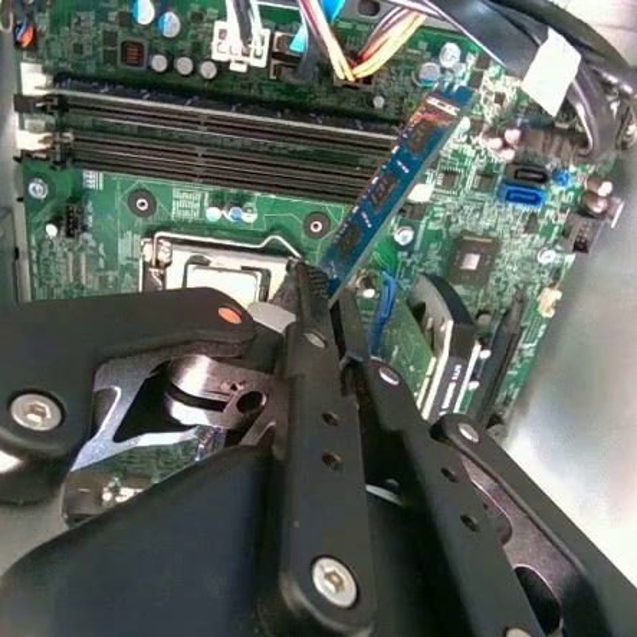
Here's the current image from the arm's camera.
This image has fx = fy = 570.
The true length of the ram, not its pixel size, is 6.1 centimetres.
The ram at pixel (400, 179) and the green motherboard at pixel (249, 217) are 10.2 centimetres apart.
The green motherboard has a depth from the camera of 24.5 centimetres.
